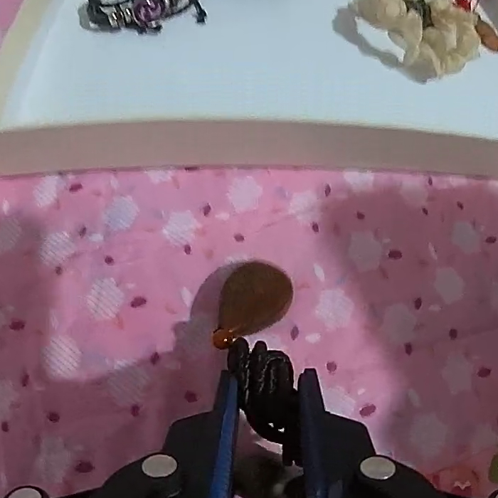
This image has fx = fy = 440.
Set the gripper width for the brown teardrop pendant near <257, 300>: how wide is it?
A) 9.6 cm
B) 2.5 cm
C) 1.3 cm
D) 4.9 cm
B)

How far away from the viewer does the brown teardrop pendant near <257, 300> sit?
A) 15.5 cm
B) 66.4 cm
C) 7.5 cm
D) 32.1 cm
A)

